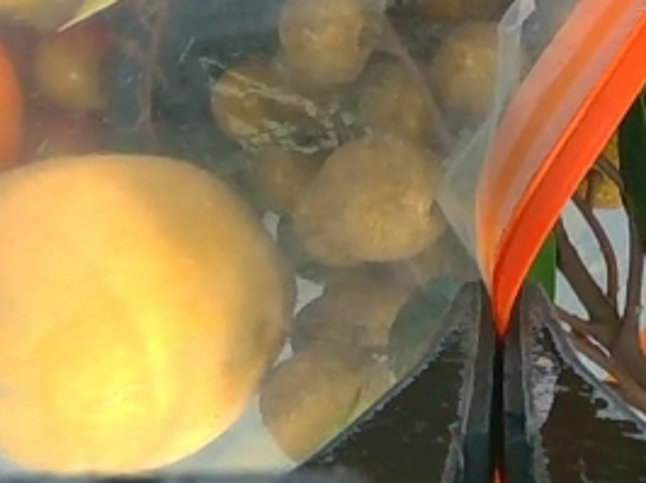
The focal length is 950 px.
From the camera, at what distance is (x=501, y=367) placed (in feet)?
0.356

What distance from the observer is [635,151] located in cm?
16.8

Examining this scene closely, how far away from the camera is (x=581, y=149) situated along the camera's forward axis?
0.126 metres

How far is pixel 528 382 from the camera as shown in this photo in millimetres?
99
